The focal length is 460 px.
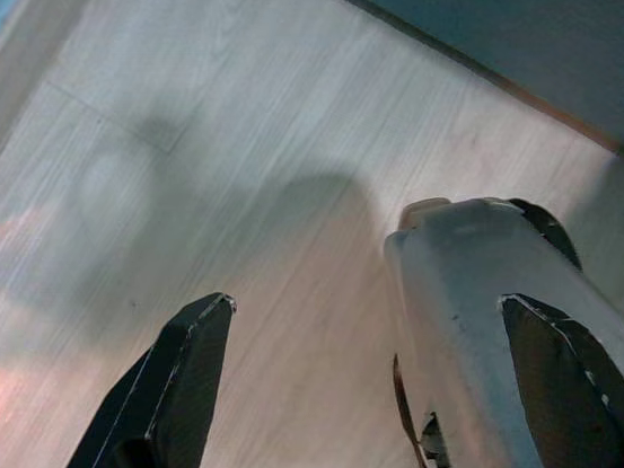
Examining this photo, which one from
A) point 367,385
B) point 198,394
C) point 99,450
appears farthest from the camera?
point 367,385

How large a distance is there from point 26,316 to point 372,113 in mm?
431

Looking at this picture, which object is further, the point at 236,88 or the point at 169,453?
the point at 236,88

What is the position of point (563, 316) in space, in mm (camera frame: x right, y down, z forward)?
(50, 16, 88)

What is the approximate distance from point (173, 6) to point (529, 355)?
549 millimetres

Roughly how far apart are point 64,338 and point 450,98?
0.489 meters

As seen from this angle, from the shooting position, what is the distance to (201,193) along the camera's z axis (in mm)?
502

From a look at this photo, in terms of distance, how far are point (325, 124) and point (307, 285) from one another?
0.176 m

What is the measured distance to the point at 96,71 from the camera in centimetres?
52.0

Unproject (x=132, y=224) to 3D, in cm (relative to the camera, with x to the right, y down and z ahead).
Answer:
(-19.3, -0.9, 50.3)

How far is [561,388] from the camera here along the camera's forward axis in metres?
0.080

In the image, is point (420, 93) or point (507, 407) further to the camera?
point (420, 93)

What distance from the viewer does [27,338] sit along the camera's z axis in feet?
1.636

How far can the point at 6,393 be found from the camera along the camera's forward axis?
0.496m

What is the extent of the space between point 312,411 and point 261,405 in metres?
0.053

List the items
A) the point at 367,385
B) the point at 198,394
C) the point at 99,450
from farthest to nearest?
the point at 367,385 → the point at 198,394 → the point at 99,450

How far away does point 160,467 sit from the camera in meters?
0.070

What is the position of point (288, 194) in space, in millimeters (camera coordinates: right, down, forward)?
(-25, -42, 496)

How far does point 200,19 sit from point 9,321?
38.7cm

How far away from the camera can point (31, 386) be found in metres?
0.494

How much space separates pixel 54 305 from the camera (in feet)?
1.641

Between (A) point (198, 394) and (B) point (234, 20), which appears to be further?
(B) point (234, 20)

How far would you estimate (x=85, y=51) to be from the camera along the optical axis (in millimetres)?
523
